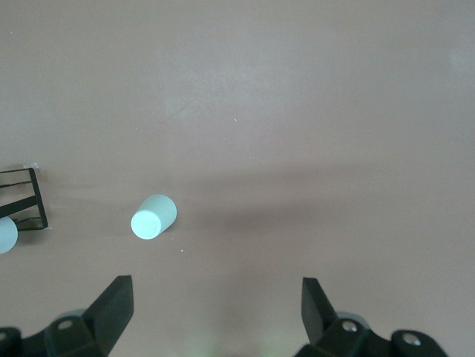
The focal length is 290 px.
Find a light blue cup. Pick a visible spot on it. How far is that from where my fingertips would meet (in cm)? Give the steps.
Where the fingertips would meet: pixel (220, 284), depth: about 16.4 cm
Light blue cup: pixel (156, 215), depth: about 51.9 cm
Ahead = object depth - fingertip depth = 51.9 - 16.4 = 35.5 cm
Right of the fingertips: about -13.9 cm
Down from the fingertips: about 0.5 cm
Distance = sqrt(ahead^2 + right^2 + down^2) = sqrt(35.5^2 + (-13.9)^2 + 0.5^2) = 38.1 cm
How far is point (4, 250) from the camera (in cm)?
51.9
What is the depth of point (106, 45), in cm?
54.0
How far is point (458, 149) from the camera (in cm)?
56.8
